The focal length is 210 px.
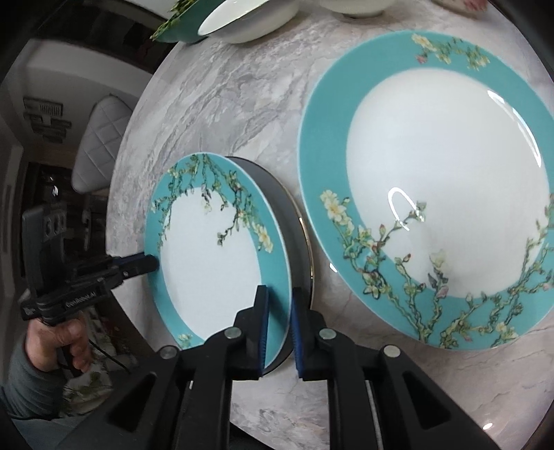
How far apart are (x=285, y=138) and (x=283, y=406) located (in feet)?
0.747

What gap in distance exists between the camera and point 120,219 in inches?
13.00

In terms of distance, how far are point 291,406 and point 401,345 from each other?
106 mm

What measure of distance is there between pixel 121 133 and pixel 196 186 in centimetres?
89.4

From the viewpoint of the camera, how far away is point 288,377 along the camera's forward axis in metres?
0.142

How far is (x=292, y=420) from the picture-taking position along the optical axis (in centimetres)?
13.8

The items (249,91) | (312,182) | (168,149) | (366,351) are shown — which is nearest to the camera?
(366,351)

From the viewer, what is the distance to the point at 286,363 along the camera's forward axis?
0.143 metres

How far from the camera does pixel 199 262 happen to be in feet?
0.580

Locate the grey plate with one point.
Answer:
[277, 193]

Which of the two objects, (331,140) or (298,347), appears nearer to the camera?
(298,347)

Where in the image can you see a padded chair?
(100,138)

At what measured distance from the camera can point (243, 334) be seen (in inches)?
2.95

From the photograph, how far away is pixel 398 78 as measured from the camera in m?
0.097

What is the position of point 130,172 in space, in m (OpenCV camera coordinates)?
(-0.275, -0.126, 0.311)

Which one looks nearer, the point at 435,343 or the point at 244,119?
the point at 435,343

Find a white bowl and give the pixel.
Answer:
[242,20]

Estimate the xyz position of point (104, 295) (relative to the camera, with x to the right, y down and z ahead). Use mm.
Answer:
(-169, 54, 150)

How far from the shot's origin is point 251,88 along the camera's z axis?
0.585ft

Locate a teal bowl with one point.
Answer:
(180, 24)

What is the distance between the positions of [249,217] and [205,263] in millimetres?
68
